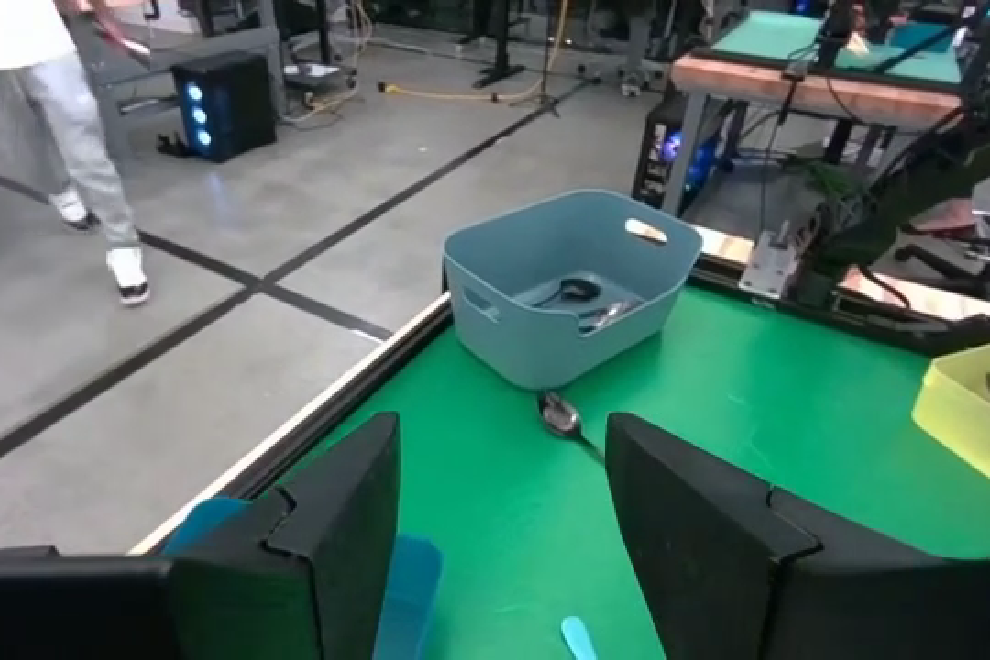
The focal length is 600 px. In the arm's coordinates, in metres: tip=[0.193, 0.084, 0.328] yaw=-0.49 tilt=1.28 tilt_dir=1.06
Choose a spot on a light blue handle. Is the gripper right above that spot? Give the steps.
Light blue handle: pixel (576, 633)
Where the gripper would land: below the picture
Error right in the picture ~ 0.090 m
Error up in the picture ~ 0.132 m
Picture right, in the arm's axes = (cos(yaw), sin(yaw)) = (cos(-0.49), sin(-0.49)) = (0.882, -0.471)
Picture up, in the arm's axes = (-sin(yaw), cos(yaw)) = (0.471, 0.882)
Move = error right * picture right + error up * picture up = 0.090 * (0.882, -0.471) + 0.132 * (0.471, 0.882) = (0.142, 0.074) m
Target = tip + move = (0.193, 0.084) + (0.142, 0.074) = (0.335, 0.158) m
Length of the move = sqrt(0.142**2 + 0.074**2) = 0.160 m
Lined up (within 0.02 m)? 0.160 >= 0.02, so no
